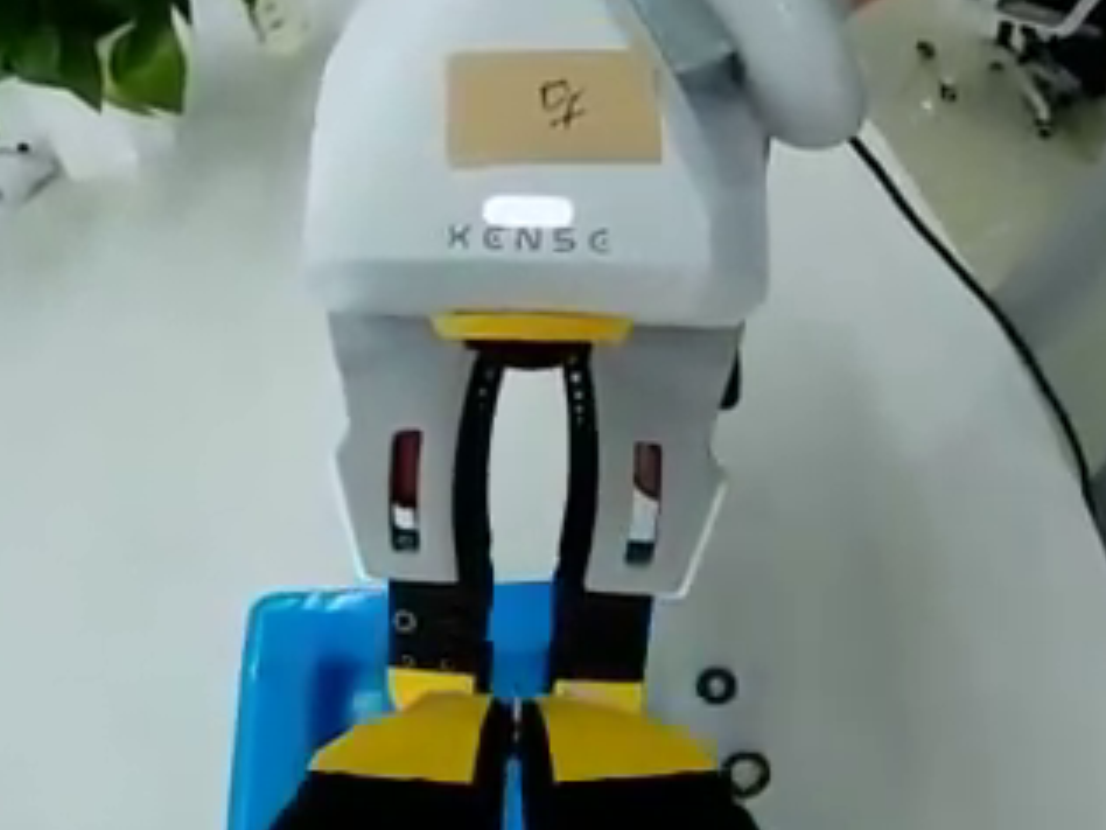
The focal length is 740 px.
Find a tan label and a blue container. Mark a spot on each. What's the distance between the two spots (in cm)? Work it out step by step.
Tan label: at (519, 106), depth ~ 8.3 cm
Blue container: at (309, 642), depth ~ 25.5 cm
Difference in the image plane ~ 15.4 cm
Depth difference = 25.5 - 8.3 = 17.2 cm
Total distance = sqrt(difference in the image plane**2 + depth difference**2) = sqrt(15.4**2 + 17.2**2) = 23.1 cm
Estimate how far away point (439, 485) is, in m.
0.153
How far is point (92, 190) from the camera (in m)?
0.553
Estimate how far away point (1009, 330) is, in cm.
34.8
